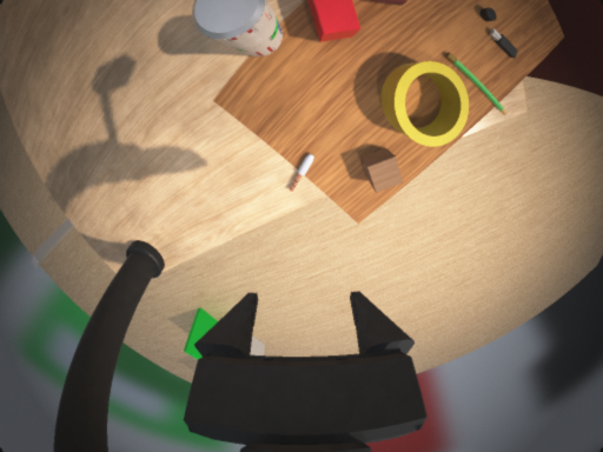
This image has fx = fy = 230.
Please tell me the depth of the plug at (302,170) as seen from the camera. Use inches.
11.7 inches
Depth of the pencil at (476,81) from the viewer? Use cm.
20.9 centimeters
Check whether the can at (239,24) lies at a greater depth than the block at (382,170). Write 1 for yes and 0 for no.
0
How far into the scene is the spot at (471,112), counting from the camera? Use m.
0.242 meters
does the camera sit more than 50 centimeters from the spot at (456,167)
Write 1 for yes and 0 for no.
1
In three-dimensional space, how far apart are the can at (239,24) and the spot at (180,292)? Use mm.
2151 millimeters
